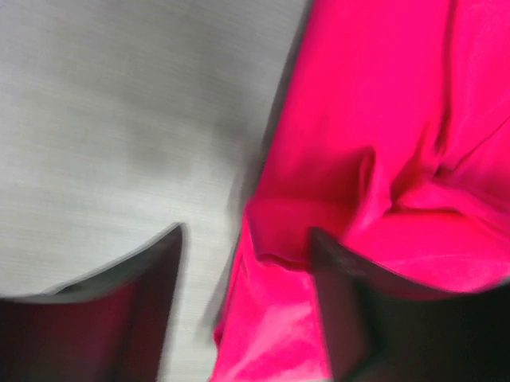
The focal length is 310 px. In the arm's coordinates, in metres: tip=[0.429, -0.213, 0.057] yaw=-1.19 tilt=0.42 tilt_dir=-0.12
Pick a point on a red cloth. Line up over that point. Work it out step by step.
Red cloth: at (388, 158)
Where the gripper would land: (234, 190)
Gap right in the picture ≈ 0.084 m
Gap up in the picture ≈ 0.020 m
Picture right, in the arm's axes = (cos(yaw), sin(yaw)) = (cos(-1.19), sin(-1.19)) = (0.372, -0.928)
Picture up, in the arm's axes = (-sin(yaw), cos(yaw)) = (0.928, 0.372)
Move = gap right × picture right + gap up × picture up = 0.084 × (0.372, -0.928) + 0.020 × (0.928, 0.372) = (0.050, -0.071) m
New position = tip + move = (0.429, -0.213) + (0.050, -0.071) = (0.479, -0.284) m
Distance to move = √(0.050² + (-0.071)²) = 0.087 m
Lined up before the move (within 0.02 m)? 0.087 ≥ 0.02, so no
